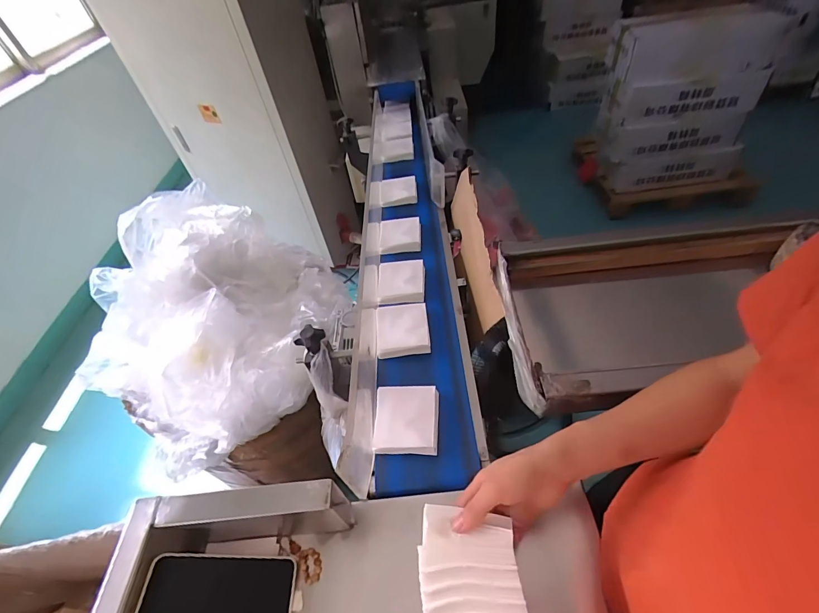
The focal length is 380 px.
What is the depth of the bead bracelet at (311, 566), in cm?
45.8
